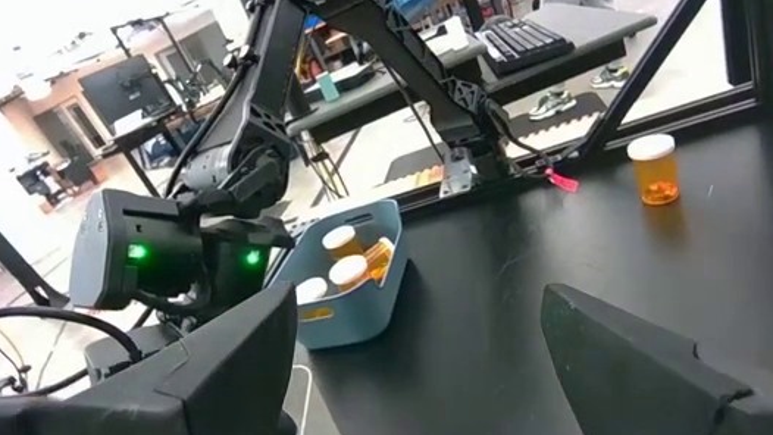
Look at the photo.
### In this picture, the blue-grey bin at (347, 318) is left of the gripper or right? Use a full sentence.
To center on the blue-grey bin at (347, 318), the arm must translate left.

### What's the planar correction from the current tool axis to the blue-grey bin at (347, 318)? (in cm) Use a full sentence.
The in-plane displacement from the gripper axis to the blue-grey bin at (347, 318) amounts to 4.5 cm left and 21.8 cm down.

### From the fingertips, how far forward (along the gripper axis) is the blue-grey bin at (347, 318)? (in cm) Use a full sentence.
Moving straight along its axis, the tool tip reaches the level of the blue-grey bin at (347, 318) after 34.6 cm.

